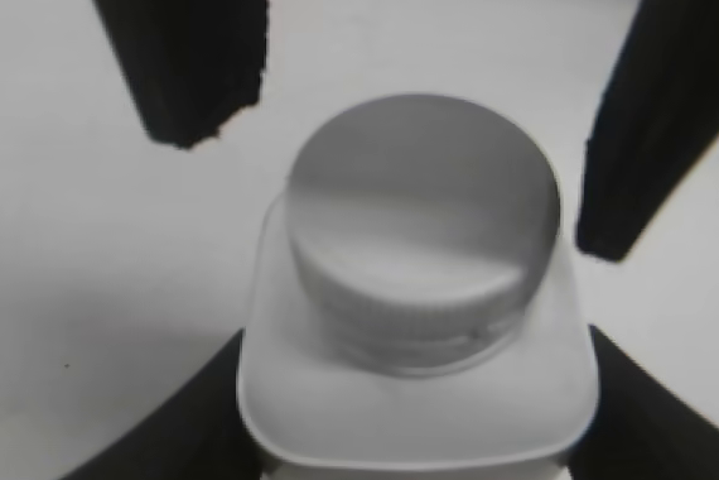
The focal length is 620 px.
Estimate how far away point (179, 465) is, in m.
0.077
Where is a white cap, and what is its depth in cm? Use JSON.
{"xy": [424, 202], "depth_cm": 8.1}
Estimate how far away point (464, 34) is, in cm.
27.0
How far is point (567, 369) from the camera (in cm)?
9.0
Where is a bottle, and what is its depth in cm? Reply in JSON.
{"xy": [419, 369], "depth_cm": 8.3}
